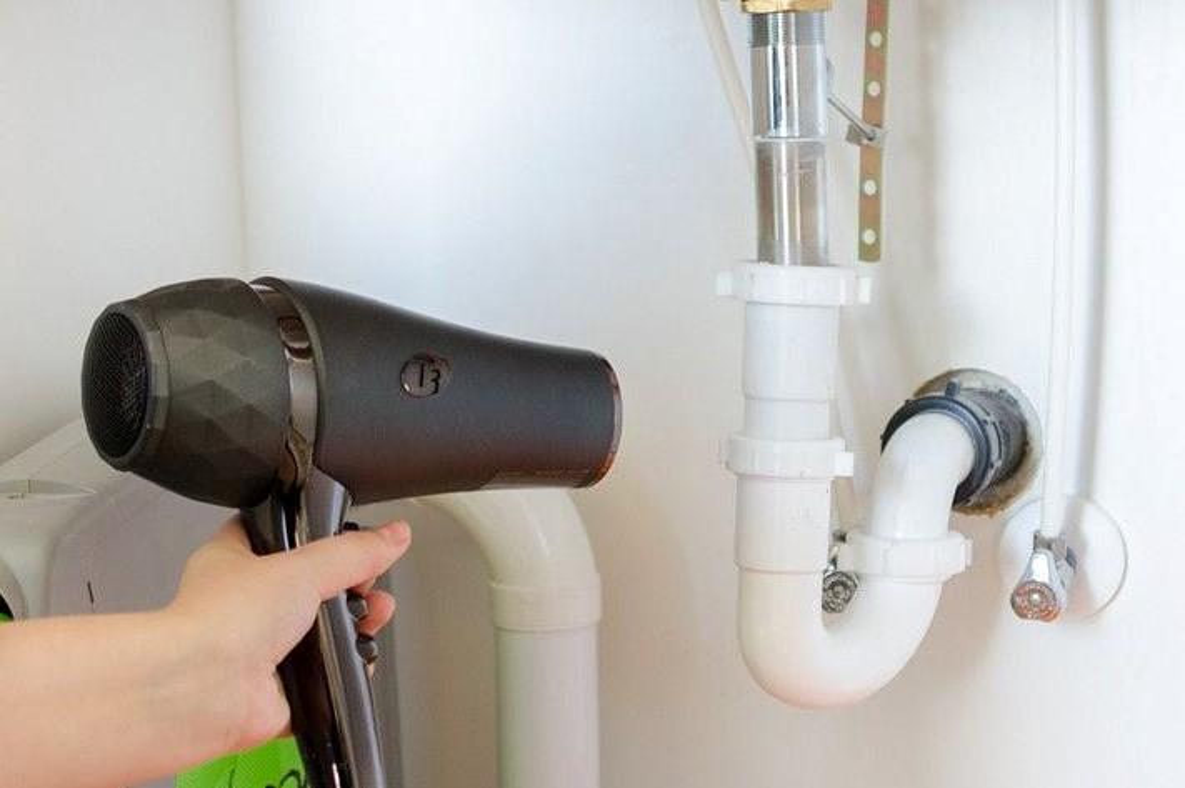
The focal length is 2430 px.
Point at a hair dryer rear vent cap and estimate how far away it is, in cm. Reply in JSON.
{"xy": [190, 390], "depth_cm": 96.8}
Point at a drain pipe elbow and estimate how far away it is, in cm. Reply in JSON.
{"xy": [880, 558], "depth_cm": 114.0}
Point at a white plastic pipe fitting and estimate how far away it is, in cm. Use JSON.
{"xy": [802, 503], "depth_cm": 112.2}
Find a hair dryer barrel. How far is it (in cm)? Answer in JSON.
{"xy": [369, 398], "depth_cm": 102.1}
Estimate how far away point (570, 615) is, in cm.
128.8
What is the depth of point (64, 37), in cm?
124.2
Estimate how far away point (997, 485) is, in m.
1.20
